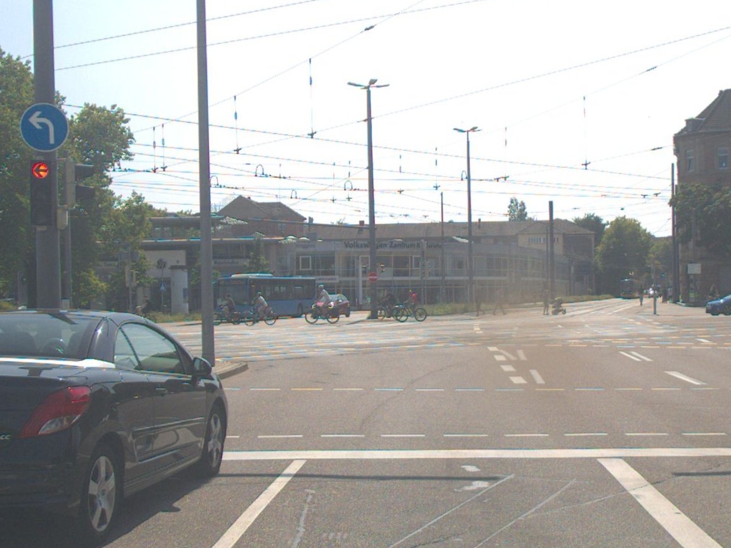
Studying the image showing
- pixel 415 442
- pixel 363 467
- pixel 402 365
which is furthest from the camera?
pixel 402 365

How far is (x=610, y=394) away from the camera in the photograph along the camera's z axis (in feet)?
53.2

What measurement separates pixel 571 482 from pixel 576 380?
10.7 metres

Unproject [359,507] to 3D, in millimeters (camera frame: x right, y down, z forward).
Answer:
(-43, 1630, 7374)

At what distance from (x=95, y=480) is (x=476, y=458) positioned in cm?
456

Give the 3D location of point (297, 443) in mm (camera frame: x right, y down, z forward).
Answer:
(-720, 1705, 10703)

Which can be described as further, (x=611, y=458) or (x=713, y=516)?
(x=611, y=458)

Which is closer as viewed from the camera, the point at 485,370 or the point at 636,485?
the point at 636,485

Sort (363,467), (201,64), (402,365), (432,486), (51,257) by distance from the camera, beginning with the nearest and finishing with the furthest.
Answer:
(432,486)
(363,467)
(201,64)
(402,365)
(51,257)

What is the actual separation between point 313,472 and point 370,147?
177 feet

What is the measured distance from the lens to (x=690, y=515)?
23.2 feet

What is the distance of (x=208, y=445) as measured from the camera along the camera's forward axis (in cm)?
826

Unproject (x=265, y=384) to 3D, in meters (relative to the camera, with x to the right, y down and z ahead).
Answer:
(-1.78, 1.88, 18.12)

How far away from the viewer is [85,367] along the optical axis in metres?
6.37

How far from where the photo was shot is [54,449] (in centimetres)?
584

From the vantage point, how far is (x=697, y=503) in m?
7.45

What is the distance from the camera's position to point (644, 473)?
8796mm

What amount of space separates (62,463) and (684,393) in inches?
492

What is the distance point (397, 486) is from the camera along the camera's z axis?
835 centimetres

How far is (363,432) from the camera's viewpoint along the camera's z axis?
11503 millimetres

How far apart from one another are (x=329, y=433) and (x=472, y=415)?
7.90ft

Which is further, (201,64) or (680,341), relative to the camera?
(680,341)

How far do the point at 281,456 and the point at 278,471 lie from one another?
0.76m
